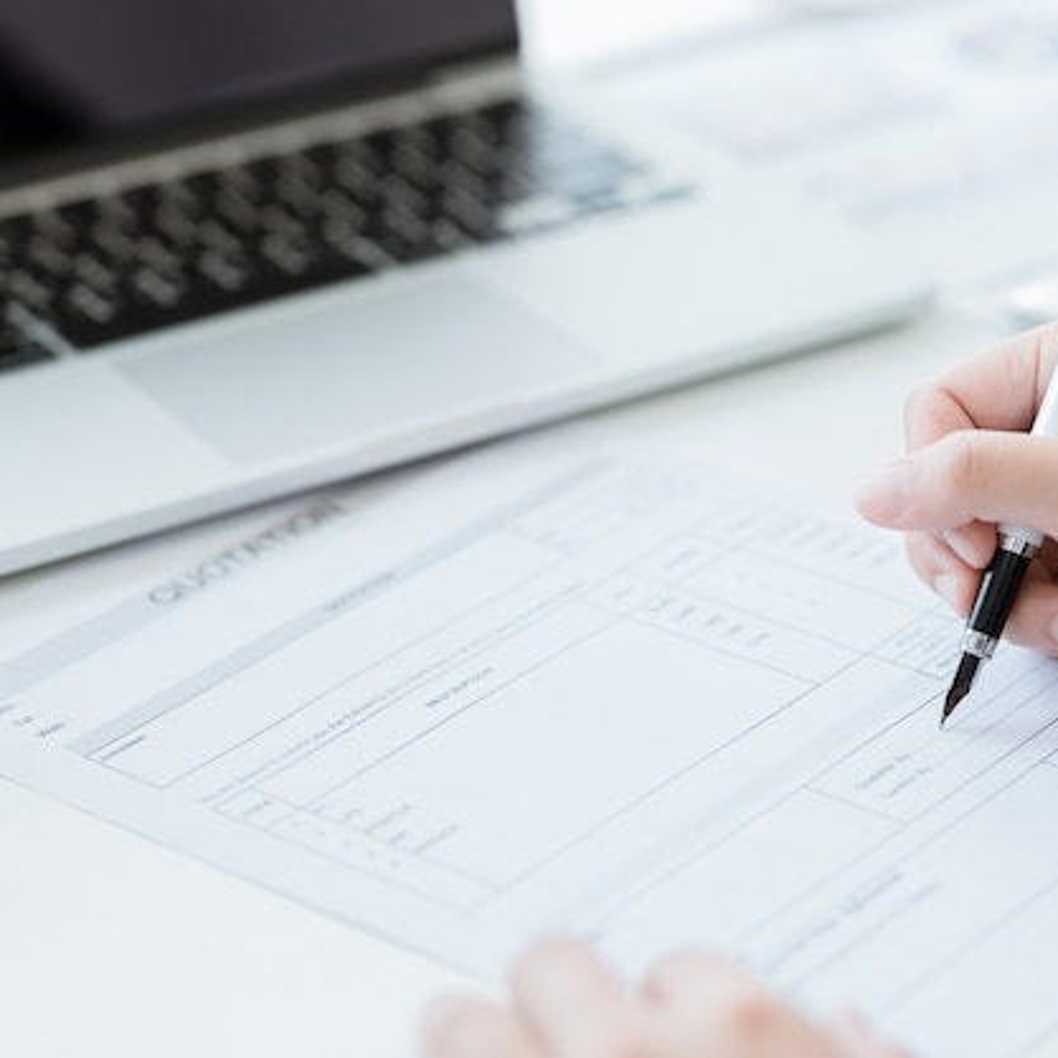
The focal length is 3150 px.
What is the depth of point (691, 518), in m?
0.673
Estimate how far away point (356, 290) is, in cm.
75.2
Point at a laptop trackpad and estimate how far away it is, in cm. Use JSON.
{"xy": [356, 366], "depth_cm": 71.6}
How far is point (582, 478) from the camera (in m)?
0.692
